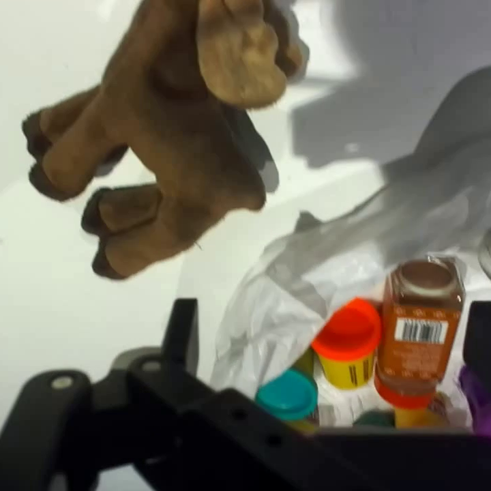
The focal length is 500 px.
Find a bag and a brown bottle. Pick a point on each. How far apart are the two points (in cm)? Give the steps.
Bag: at (323, 266), depth ≈ 30.9 cm
Brown bottle: at (423, 297), depth ≈ 31.0 cm
Offset in the image plane ≈ 6.5 cm
Depth offset = 31.0 - 30.9 = 0.1 cm
Total distance = √(offset in the image plane² + depth offset²) = √(6.5² + 0.1²) = 6.5 cm
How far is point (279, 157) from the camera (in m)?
0.31
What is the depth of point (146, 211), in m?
0.30
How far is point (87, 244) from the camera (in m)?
0.38
